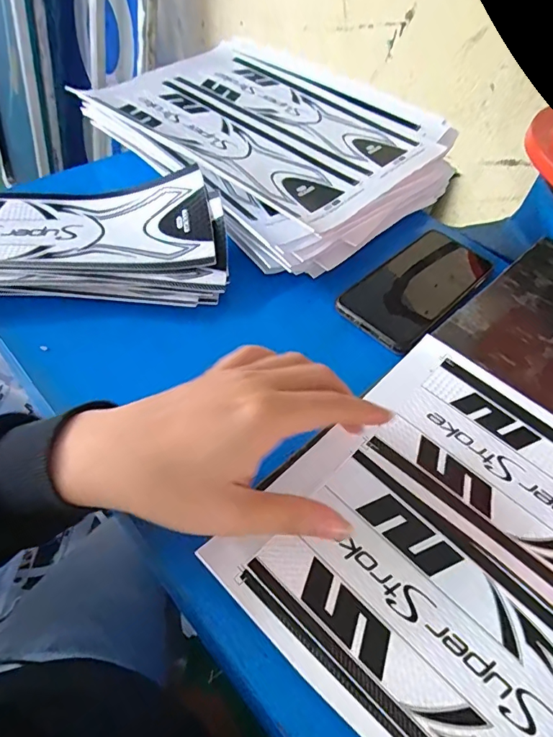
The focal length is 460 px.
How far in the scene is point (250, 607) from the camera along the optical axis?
0.791 ft

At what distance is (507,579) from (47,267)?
40.0cm

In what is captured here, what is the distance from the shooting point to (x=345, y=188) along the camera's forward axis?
0.427m

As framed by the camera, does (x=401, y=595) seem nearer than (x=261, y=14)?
Yes

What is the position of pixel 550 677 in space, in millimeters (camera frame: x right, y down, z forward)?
(136, 154, 231)

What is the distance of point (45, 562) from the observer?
710 millimetres

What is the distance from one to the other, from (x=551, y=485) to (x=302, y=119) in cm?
43.5

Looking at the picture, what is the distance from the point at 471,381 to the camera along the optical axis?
13.63 inches

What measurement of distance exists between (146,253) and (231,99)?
0.245 m

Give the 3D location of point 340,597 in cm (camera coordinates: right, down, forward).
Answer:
(3.4, 12.1, 24.6)

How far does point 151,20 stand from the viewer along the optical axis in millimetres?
1356

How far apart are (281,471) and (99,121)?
0.505 m

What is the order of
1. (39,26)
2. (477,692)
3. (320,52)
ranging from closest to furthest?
(477,692) < (320,52) < (39,26)

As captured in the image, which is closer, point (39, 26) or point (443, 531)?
point (443, 531)

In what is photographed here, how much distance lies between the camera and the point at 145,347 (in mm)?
403

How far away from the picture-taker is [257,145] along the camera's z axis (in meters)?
0.465

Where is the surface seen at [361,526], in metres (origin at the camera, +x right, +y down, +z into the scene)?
(0.049, 0.092, 0.269)

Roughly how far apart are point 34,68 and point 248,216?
6.278 ft

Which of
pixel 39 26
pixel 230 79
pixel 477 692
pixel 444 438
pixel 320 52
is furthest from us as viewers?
pixel 39 26

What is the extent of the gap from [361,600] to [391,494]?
0.063 meters

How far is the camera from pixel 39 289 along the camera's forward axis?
378 millimetres

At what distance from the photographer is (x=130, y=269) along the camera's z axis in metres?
0.392

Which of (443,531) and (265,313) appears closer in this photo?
(443,531)
